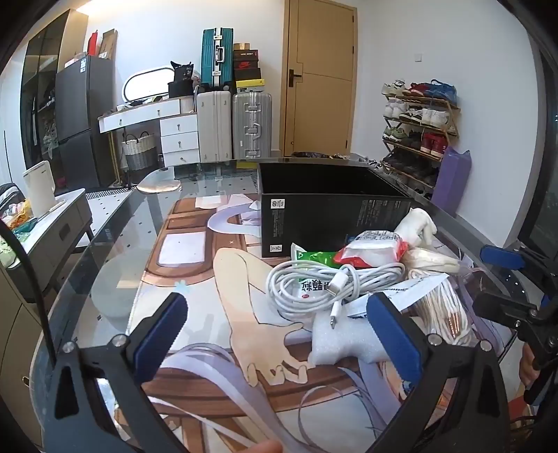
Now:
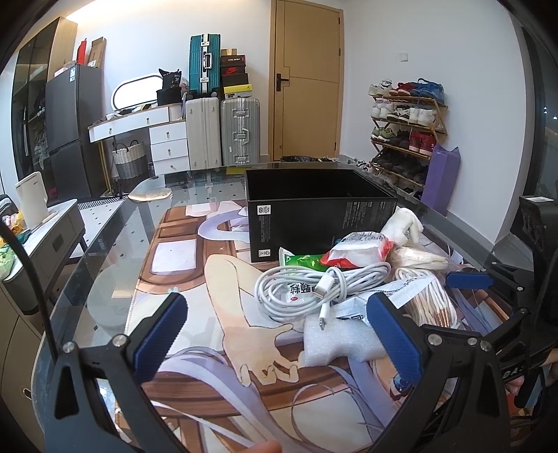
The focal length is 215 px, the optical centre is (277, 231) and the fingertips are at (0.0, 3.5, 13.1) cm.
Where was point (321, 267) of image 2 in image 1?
[334, 265]
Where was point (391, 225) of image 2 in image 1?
[406, 225]
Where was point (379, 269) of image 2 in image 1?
[394, 270]
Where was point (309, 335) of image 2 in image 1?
[319, 332]
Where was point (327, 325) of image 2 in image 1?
[338, 323]
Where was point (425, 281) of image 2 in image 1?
[434, 281]
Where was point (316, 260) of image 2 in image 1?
[329, 257]
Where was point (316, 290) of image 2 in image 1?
[329, 287]
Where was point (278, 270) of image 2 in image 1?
[290, 264]
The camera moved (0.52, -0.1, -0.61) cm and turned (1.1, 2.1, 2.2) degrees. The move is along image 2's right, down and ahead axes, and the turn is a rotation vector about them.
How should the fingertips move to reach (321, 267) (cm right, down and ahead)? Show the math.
Match in image 1: (334, 265)
Lens distortion: small
Corrected for the turn = (334, 265) rotated by (-1.1, -2.1, -2.2) degrees = (327, 267)
Shift in x = 327 − 321 = 6 px, too small to triangulate
Depth ≈ 19.6 cm
Right of the camera = (x − centre x) × depth ÷ focal length = (321 − 277) × 19.6 ÷ 215 = 4.0 cm
Down from the camera = (y − centre y) × depth ÷ focal length = (267 − 231) × 19.6 ÷ 215 = 3.3 cm
Offset = (right, down, depth) − fingertips = (4.0, 3.3, 19.6) − (0.0, 3.5, 13.1) = (4.0, -0.2, 6.5) cm
Between the fingers? no
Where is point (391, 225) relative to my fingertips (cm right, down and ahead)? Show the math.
Match in image 1: (406, 225)
Lens distortion: too large to triangulate
Depth ≈ 22.2 cm
Right of the camera ≈ 13.1 cm
Down from the camera ≈ -0.7 cm
Offset = (right, down, depth) − fingertips = (13.1, -0.7, 22.2) − (0.0, 3.5, 13.1) = (13.1, -4.2, 9.1) cm
Between the fingers? no
